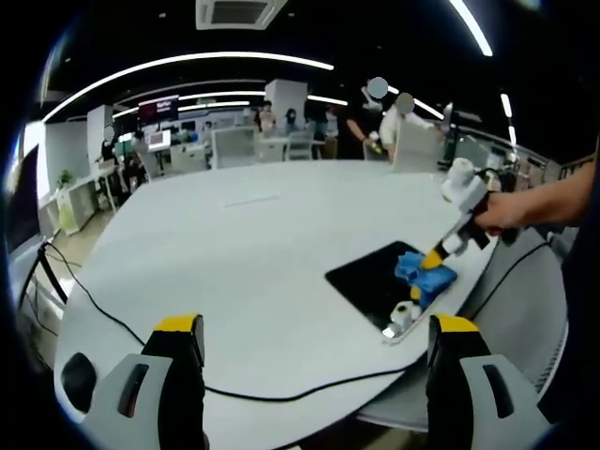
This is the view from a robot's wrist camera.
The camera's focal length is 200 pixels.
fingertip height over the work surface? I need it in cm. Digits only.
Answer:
12.1
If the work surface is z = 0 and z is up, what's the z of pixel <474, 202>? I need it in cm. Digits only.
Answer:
16.6
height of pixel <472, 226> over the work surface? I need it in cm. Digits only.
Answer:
13.2
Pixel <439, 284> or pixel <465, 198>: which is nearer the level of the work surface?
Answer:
pixel <439, 284>
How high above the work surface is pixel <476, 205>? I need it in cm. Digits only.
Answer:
16.3
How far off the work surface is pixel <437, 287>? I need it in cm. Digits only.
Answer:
2.0
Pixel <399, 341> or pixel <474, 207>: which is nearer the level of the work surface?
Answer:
pixel <399, 341>
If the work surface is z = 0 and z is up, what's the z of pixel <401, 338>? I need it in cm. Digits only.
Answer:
0.0
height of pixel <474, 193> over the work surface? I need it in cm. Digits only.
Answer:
18.0
